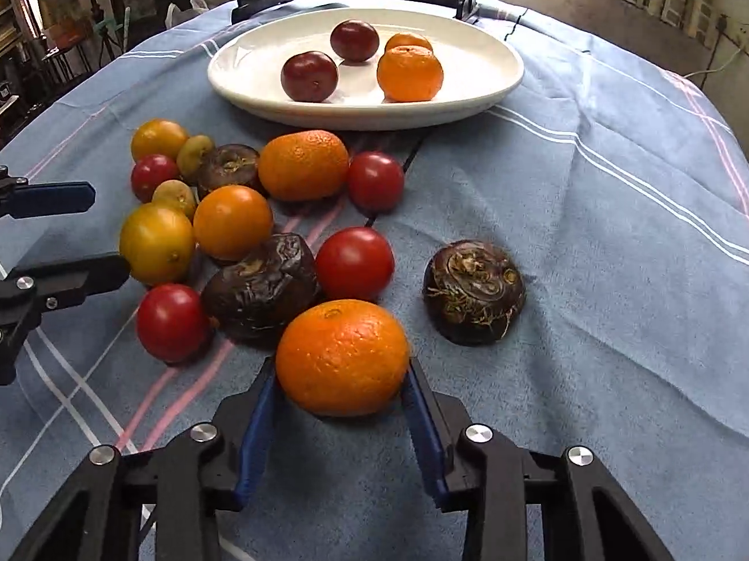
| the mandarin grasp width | 42mm |
